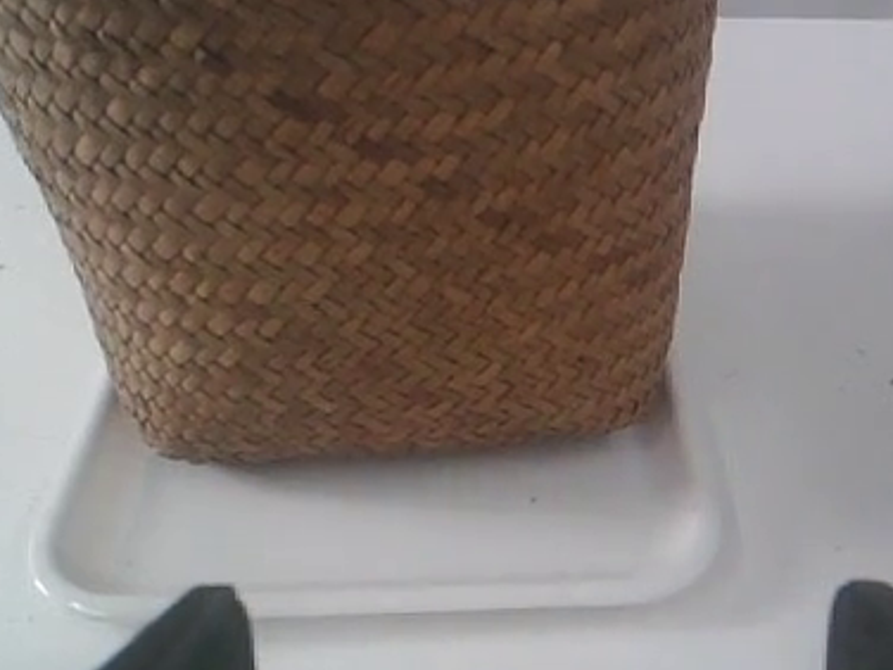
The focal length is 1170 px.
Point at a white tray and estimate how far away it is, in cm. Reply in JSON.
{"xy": [604, 523], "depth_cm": 35.6}
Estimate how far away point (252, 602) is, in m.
0.33
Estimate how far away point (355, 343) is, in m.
0.33
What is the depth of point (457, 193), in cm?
29.3
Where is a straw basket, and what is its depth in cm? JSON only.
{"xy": [350, 103], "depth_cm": 26.9}
